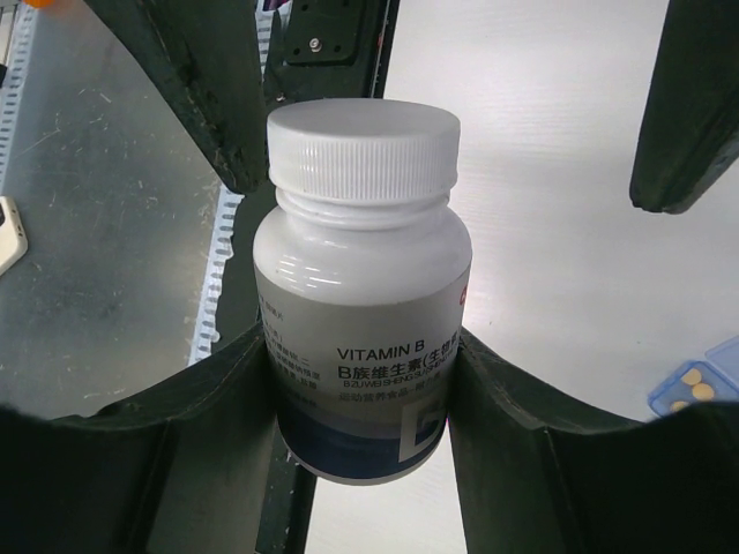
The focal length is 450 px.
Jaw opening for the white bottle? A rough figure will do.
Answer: Roughly 45 millimeters
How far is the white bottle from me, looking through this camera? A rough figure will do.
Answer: Roughly 86 millimeters
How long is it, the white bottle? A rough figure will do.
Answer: Roughly 93 millimeters
